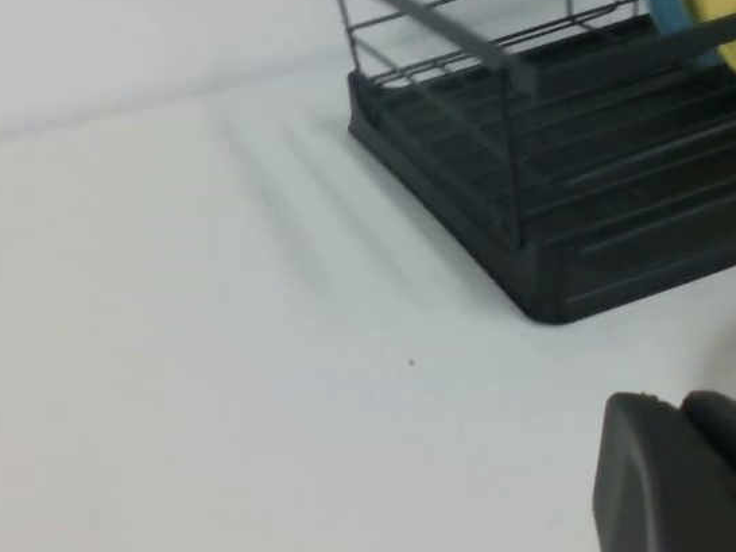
Input: Let me know the depth of point (310, 517). A rough figure will do.
Output: about 14 inches
Input: Need the closer of point (126, 126) and point (356, 468) to the camera.
Output: point (356, 468)
Input: Find the depth of point (504, 6). A rough figure will do.
Output: about 32 inches
Input: Find the distance between point (268, 242) and the camera. A rough figure will do.
Output: about 21 inches
Input: Which is farther out, point (37, 74) or point (302, 545)?
Output: point (37, 74)
